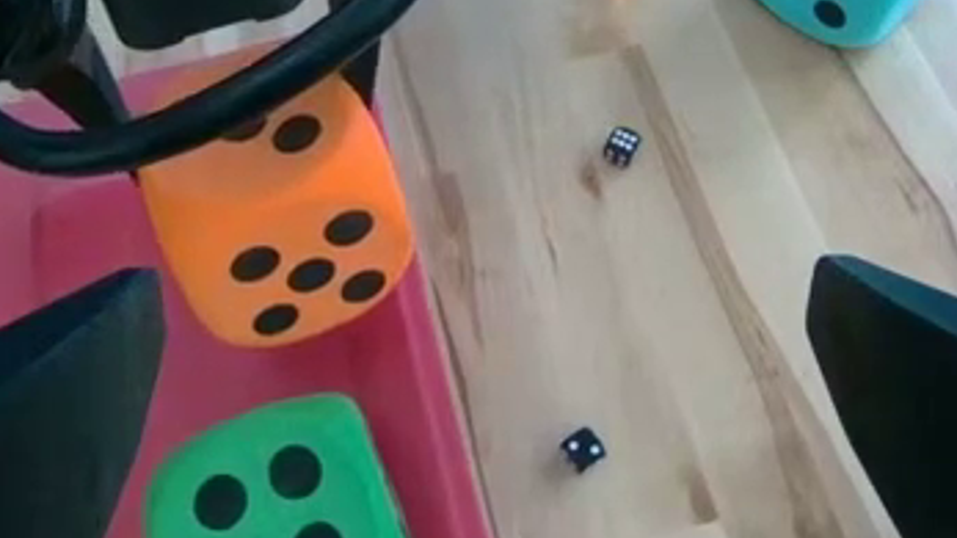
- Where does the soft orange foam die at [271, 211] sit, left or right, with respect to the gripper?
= left
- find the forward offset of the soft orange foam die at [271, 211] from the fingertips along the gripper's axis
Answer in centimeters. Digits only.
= 16.2
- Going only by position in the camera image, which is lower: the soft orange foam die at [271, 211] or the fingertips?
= the fingertips
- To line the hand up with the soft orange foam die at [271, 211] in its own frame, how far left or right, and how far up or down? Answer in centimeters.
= left 5.7; down 5.7
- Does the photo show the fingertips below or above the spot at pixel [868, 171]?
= below
